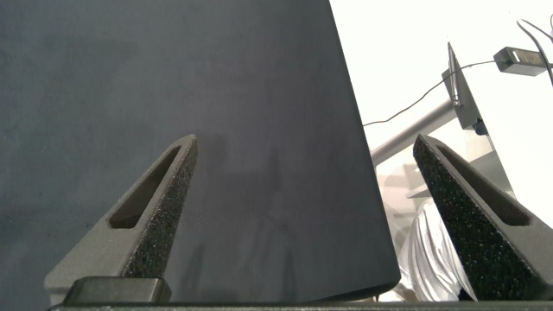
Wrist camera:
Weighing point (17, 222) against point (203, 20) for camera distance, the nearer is point (17, 222).
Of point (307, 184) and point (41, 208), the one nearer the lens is point (41, 208).
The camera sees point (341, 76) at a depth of 493 mm.
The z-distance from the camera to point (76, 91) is 344 mm.
